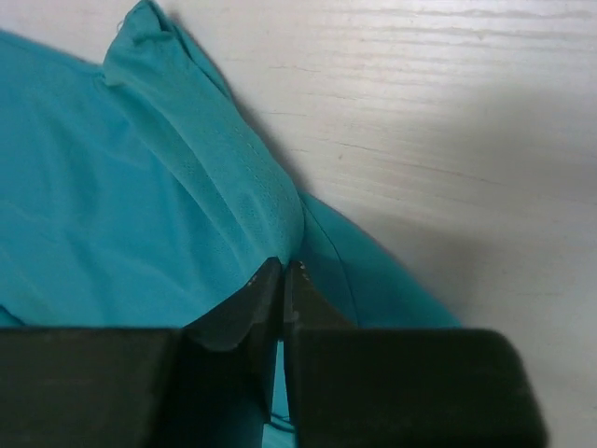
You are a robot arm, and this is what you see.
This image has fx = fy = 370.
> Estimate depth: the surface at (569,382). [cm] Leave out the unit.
13.6
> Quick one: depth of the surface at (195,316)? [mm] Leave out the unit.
212
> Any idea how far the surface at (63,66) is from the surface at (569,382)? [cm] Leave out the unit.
27.4
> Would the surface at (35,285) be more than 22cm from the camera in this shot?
Yep
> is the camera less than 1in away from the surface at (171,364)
Nope
